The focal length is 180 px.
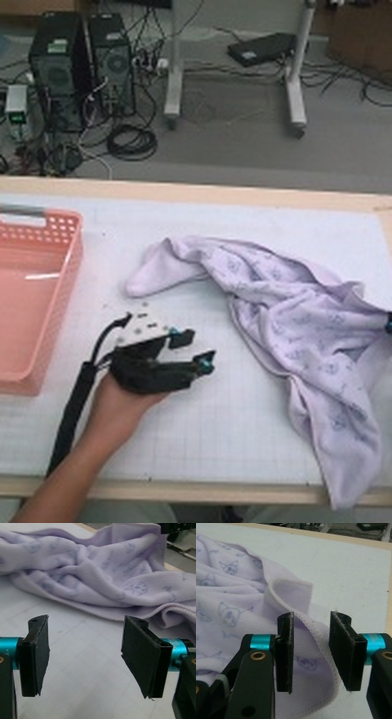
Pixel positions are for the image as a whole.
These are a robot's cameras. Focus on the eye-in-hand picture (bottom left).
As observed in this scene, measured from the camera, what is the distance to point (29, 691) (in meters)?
0.07

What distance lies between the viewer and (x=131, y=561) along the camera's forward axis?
25.0 centimetres

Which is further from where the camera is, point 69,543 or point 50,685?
point 69,543

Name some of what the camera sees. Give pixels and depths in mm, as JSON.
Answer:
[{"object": "cloth", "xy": [99, 575], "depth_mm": 202}]

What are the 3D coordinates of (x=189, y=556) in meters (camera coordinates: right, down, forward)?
(1.377, -0.994, 2.960)

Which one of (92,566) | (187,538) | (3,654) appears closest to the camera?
(3,654)

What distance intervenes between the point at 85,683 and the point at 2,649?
0.09 m

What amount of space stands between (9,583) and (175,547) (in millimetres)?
3264

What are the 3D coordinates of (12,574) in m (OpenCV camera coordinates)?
(-0.099, -0.055, 0.193)

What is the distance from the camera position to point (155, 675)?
79 millimetres

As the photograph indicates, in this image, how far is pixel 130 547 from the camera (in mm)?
242

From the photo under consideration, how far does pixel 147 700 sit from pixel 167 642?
0.09 metres

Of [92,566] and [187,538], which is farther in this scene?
[187,538]

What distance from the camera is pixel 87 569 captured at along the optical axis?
0.20 metres

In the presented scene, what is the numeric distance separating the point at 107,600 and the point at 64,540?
8.7 cm

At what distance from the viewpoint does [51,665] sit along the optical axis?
0.461 ft

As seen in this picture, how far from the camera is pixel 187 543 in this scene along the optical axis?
3.21 m

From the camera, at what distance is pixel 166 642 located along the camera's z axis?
3.10 inches
